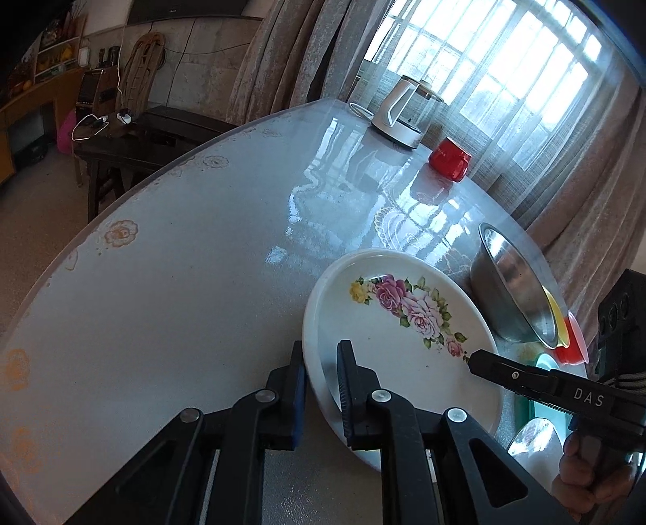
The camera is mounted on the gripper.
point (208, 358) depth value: 4.4 inches
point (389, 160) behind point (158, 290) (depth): 10.6 inches
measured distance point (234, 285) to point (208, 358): 1.9 inches
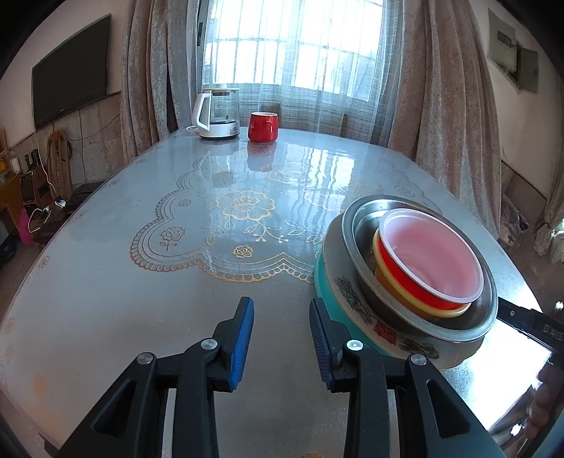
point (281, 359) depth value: 6.0 inches
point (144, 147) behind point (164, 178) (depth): 23.2 inches
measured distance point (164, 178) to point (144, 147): 35.7 inches
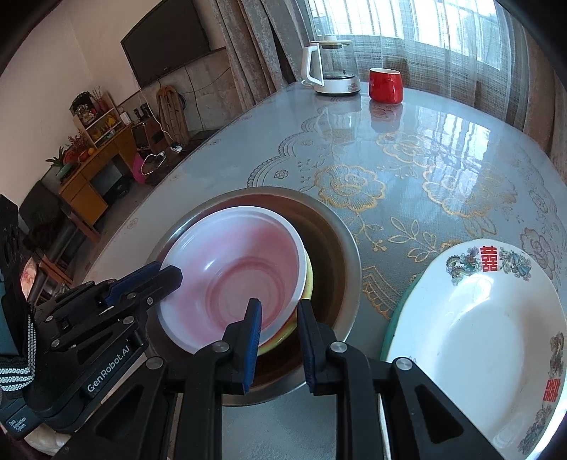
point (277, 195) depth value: 7.2 inches
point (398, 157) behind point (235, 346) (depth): 7.3 inches
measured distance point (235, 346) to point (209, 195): 10.2 inches
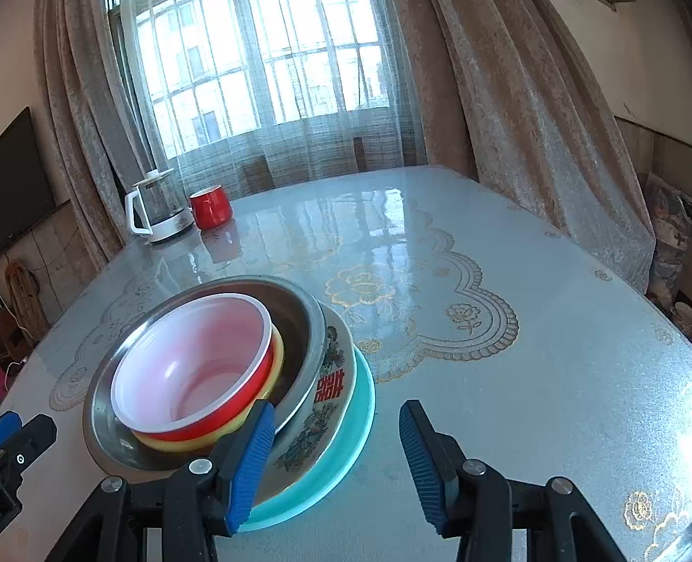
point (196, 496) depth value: 2.3 inches
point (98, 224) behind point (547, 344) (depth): 31.0 inches
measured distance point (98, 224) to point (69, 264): 17.3 inches
